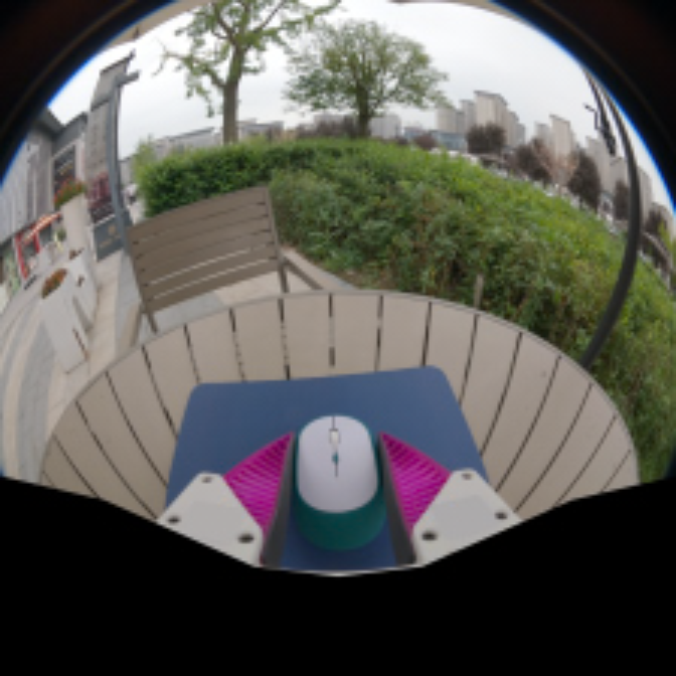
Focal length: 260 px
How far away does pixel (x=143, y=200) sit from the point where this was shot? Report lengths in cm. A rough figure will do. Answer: around 205cm
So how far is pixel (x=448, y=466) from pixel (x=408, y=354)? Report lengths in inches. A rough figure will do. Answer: around 5in
